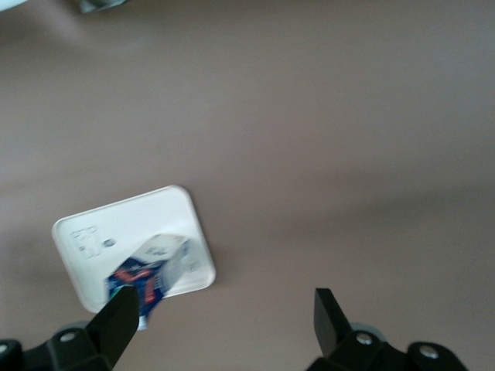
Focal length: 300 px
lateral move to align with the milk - Left: 142 mm
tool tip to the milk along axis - 266 mm
